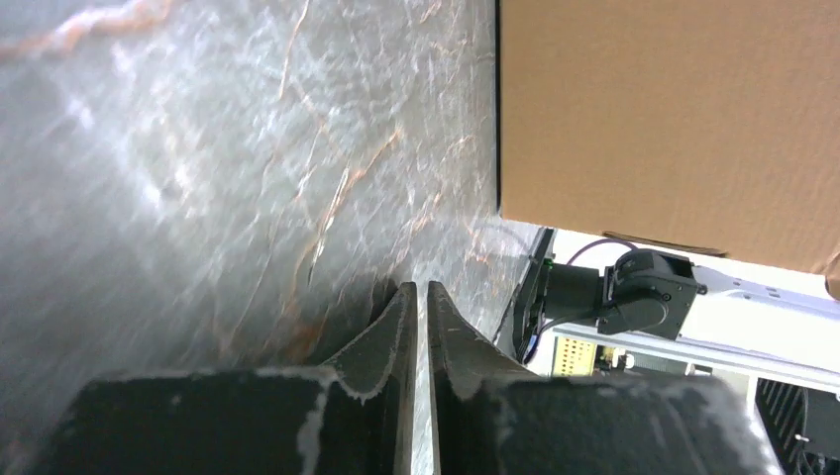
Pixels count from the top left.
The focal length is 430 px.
(1) Report the distance the cardboard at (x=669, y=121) lies ahead of the fingertips along the gripper's heading. Use a full sentence.
Solution: Along where the gripper points, the separation between its tips and the cardboard is 93 millimeters.
(2) How far do I shift left or right to line up with the cardboard? Use a full sentence.
Solution: The horizontal offset in the image from the tool tip to the cardboard is 119 millimeters right.
